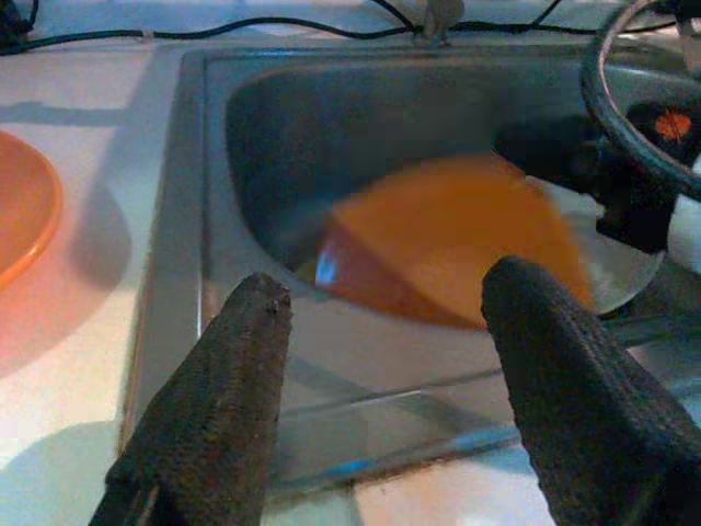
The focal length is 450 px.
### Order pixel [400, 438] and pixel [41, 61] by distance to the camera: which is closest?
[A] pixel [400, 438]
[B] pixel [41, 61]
A

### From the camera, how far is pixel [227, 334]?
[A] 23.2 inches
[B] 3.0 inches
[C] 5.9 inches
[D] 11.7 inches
B

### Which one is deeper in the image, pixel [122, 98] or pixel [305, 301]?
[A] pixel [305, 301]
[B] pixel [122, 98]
B

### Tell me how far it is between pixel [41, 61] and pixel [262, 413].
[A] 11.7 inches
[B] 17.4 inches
B

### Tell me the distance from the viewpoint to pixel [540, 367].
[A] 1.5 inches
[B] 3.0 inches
B

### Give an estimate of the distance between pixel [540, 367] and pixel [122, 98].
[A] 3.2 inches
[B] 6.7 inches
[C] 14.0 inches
C

